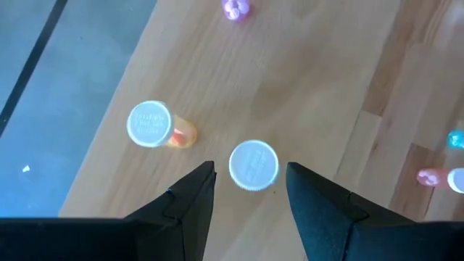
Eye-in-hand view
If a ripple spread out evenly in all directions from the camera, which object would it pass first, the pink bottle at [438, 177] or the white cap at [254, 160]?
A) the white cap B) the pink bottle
A)
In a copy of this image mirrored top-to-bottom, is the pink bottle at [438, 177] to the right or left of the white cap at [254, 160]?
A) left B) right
B)
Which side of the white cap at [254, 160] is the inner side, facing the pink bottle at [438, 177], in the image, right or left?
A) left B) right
B)
